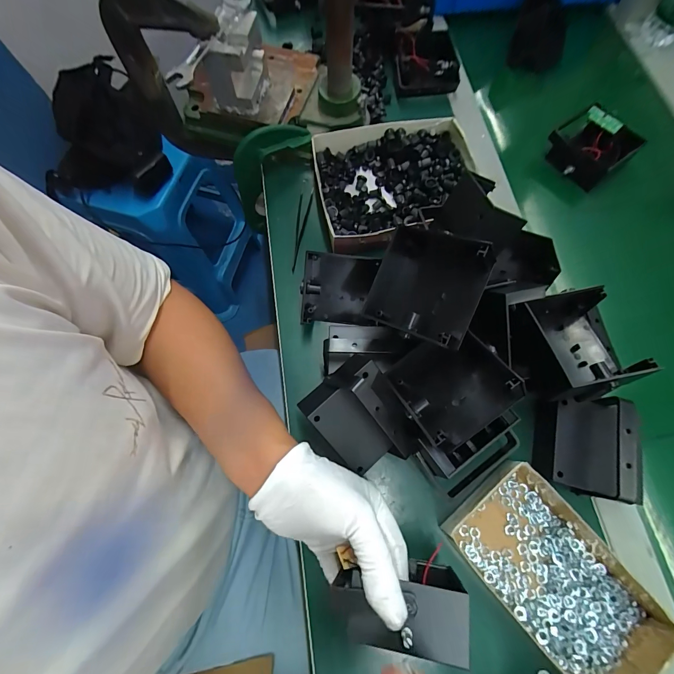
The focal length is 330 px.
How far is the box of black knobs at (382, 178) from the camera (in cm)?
44.2
